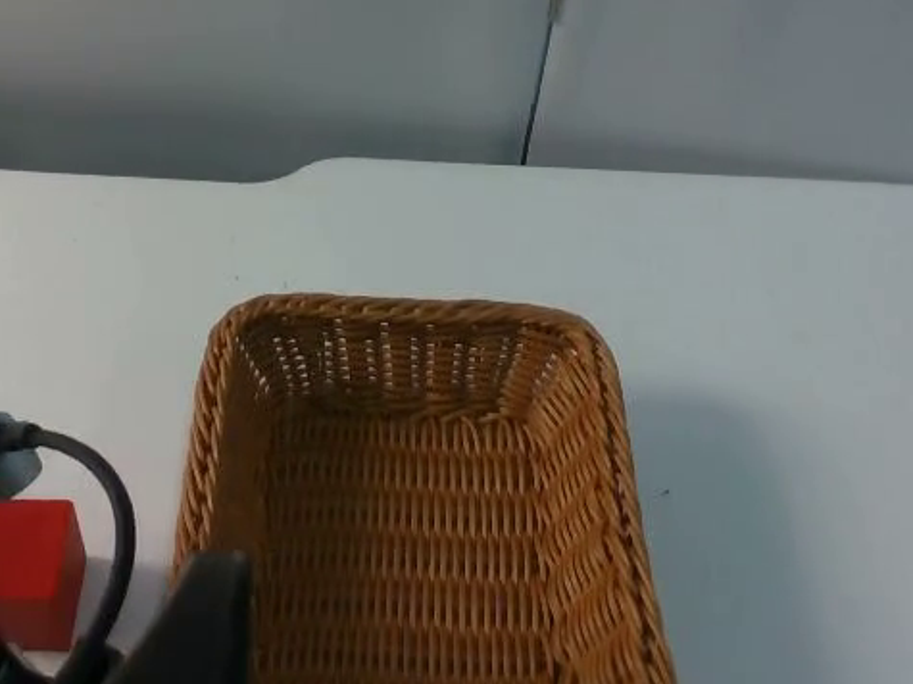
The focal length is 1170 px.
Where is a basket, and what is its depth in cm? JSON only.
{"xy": [412, 462], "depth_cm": 60.1}
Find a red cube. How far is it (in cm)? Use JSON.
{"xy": [20, 542], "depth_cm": 51.5}
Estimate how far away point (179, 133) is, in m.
0.807
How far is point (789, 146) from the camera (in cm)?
77.8
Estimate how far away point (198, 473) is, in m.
0.526
